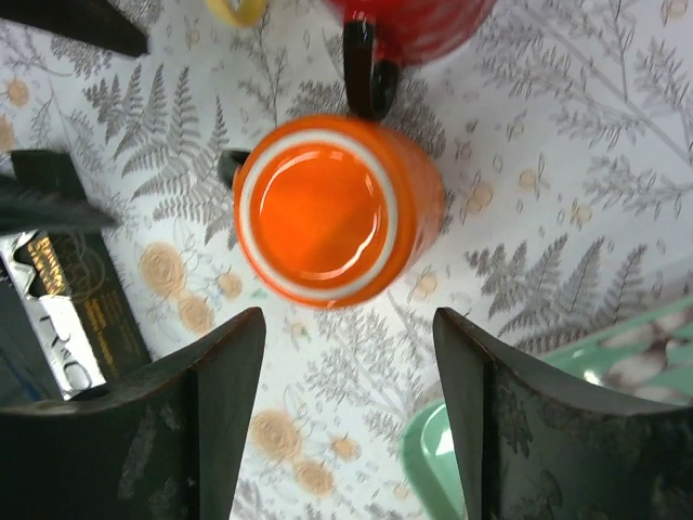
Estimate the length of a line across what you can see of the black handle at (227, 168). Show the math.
Physical size ~ 2.0 cm
Edges: (221, 180), (237, 149)
Size in pixels = sqrt((237 - 221)**2 + (180 - 149)**2) = 35 px
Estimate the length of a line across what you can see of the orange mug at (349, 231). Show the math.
Physical size ~ 7.8 cm
Edges: (297, 119), (379, 293)
Size in pixels = sqrt((379 - 297)**2 + (293 - 119)**2) = 192 px
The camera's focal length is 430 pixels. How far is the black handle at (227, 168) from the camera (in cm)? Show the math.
Distance = focal length * physical size / size in pixels = 430 * 2.0 / 35 = 24.6 cm
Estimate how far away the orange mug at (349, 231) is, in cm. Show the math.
Distance = focal length * physical size / size in pixels = 430 * 7.8 / 192 = 17.5 cm
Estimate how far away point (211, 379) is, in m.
0.096
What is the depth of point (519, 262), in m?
0.236
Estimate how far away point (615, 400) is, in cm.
6.9
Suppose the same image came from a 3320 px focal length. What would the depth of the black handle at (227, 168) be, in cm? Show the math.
Distance = focal length * physical size / size in pixels = 3320 * 2.0 / 35 = 189.7 cm
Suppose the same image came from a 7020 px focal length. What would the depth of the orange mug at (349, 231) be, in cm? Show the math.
Distance = focal length * physical size / size in pixels = 7020 * 7.8 / 192 = 285.2 cm
